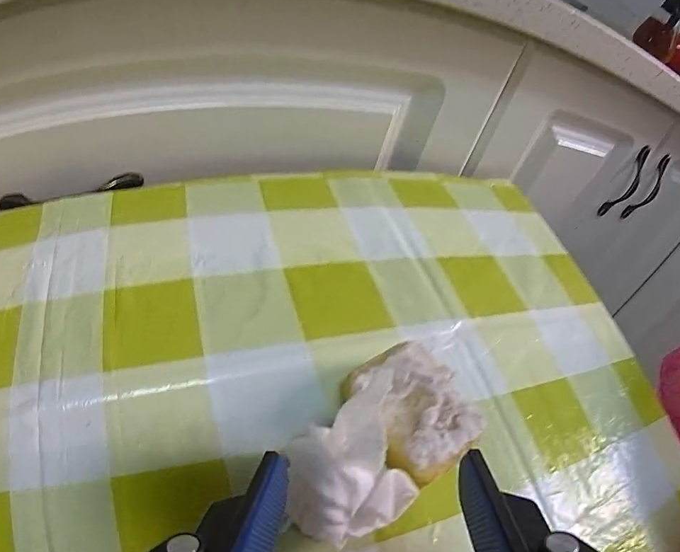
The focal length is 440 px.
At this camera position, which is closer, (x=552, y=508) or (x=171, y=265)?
(x=552, y=508)

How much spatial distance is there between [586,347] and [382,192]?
0.667ft

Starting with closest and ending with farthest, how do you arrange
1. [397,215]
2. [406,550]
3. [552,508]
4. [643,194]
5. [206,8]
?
[406,550] < [552,508] < [206,8] < [397,215] < [643,194]

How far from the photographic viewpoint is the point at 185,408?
196 mm

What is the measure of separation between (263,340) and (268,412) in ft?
0.142

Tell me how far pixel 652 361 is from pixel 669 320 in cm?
10.3

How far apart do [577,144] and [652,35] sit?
22.45 inches

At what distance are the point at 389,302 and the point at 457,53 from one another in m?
0.215

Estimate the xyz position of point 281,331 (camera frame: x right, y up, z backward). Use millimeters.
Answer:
(-32, -30, -240)

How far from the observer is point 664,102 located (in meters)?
0.360

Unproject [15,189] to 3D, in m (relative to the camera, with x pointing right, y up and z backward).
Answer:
(-0.257, 0.082, -0.275)

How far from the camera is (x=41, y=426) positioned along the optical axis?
17.1 cm

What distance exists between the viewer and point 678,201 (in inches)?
22.83

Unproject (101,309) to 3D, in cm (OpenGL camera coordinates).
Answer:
(-13.7, -1.4, -22.5)

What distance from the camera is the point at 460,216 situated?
35.9cm

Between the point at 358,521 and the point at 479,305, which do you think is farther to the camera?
the point at 479,305

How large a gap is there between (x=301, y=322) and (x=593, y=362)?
0.212m

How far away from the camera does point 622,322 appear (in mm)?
832

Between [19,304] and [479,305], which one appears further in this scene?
[479,305]

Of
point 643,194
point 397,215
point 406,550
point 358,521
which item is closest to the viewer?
point 358,521

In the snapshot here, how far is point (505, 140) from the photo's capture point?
1.322ft

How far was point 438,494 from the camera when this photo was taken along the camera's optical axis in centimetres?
19.0

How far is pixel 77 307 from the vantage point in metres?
0.222
